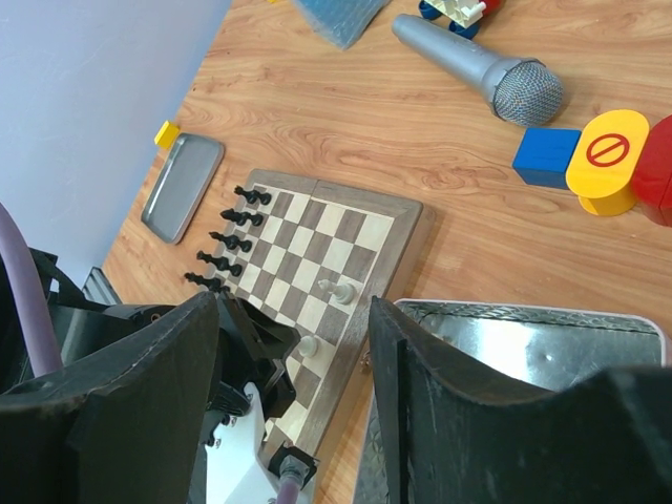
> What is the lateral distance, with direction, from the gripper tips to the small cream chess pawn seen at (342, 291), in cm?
right 3.6 centimetres
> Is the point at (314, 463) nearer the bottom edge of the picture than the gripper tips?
yes
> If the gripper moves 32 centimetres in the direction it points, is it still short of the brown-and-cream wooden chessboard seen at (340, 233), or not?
no
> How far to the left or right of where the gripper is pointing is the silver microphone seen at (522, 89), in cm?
right 16.3 centimetres
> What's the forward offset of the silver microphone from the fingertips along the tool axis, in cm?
approximately 22.2 centimetres
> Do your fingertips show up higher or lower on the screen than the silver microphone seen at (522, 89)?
lower
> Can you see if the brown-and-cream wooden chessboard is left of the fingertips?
no
